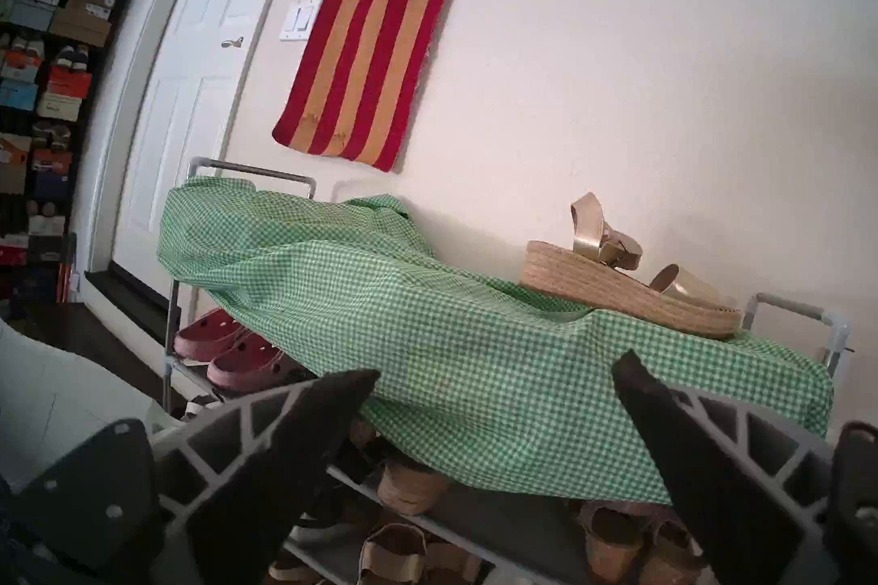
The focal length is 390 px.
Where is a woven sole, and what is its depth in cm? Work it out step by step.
Position in the image: (560, 272)
Edge pixels: (524, 262), (740, 323)
Size in pixels = √((740 - 524)² + (323 - 262)²) = 224 px
Physical size ≈ 24.8 cm
Depth = focal length · physical size / size in pixels = 390 · 24.8 / 224 = 43.2 cm
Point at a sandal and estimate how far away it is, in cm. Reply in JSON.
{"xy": [391, 559], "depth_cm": 48.2}
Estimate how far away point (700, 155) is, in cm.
60.2
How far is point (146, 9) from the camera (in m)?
1.222
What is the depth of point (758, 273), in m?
0.570
